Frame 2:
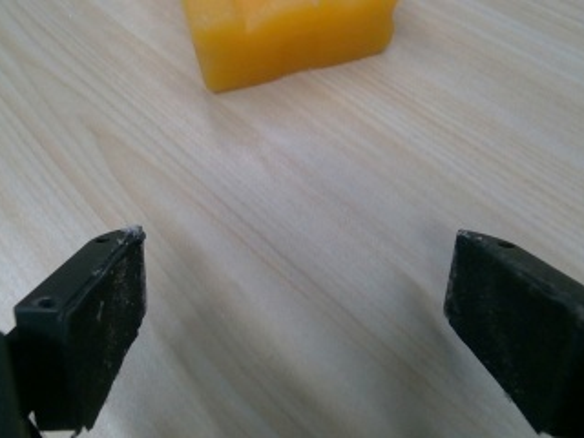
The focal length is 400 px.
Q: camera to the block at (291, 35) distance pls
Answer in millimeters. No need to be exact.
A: 127 mm.
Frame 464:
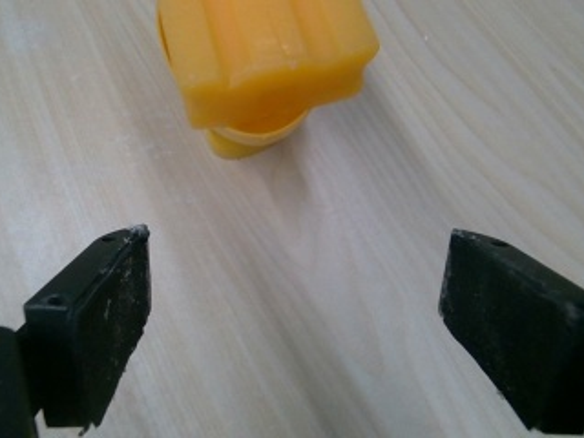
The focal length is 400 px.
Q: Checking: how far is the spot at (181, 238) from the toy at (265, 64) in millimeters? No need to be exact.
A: 101 mm.
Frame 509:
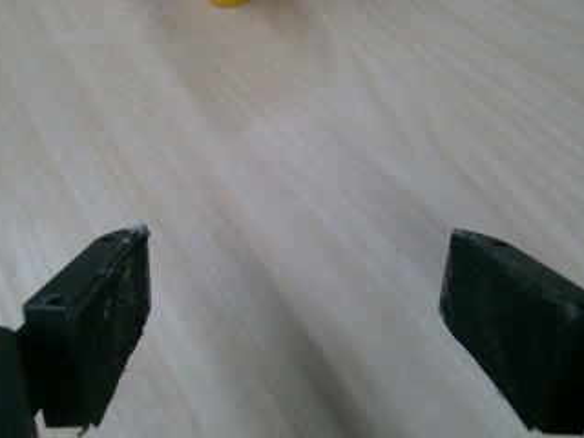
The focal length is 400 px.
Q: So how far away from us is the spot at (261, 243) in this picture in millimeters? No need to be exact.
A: 162 mm.
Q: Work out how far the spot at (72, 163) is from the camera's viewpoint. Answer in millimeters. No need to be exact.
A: 174 mm.
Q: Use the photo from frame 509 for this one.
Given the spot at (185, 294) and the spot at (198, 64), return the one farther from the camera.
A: The spot at (198, 64).
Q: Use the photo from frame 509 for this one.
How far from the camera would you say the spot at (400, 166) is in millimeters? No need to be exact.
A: 174 mm.
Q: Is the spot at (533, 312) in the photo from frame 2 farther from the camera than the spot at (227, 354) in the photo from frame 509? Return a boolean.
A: False
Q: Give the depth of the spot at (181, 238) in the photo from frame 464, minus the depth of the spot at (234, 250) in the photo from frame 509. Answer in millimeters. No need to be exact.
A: 36 mm.
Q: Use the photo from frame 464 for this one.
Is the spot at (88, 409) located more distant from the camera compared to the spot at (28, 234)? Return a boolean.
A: False
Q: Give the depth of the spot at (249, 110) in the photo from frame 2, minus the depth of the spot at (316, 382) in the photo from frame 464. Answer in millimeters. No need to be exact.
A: -42 mm.
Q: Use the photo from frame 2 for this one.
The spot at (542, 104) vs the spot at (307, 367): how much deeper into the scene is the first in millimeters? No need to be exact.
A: 34 mm.
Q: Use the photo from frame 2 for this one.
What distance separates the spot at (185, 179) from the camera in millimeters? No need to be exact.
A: 129 mm.
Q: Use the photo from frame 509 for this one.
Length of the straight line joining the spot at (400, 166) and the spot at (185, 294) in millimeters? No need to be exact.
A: 105 mm.
